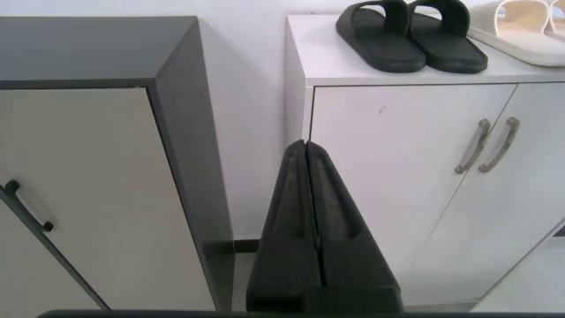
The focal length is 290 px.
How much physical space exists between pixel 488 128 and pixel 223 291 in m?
0.695

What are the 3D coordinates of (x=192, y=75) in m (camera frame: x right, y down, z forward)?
(-0.159, -0.155, 0.510)

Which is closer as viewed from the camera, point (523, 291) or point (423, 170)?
point (423, 170)

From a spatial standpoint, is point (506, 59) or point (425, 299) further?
point (425, 299)

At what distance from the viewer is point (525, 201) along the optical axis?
1.722ft

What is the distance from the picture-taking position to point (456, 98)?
37.7 centimetres

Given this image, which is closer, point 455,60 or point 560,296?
point 455,60

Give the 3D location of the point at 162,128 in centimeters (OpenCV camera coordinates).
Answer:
(-15.8, -4.6, 38.4)

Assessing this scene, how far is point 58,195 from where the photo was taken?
0.446 metres

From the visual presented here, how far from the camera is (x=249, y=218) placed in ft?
3.062

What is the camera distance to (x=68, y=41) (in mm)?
420

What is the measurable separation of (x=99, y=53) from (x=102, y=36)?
2.59 inches

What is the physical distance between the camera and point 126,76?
0.345 m

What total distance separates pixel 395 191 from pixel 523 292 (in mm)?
547

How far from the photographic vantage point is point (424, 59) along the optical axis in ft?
1.157

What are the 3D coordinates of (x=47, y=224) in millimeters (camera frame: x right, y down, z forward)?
(-395, 104, 481)

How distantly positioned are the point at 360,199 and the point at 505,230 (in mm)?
348

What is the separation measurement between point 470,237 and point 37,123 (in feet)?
2.517

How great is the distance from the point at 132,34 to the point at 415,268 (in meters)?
0.723

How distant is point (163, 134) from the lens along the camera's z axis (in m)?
0.390

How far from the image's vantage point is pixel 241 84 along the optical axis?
642mm
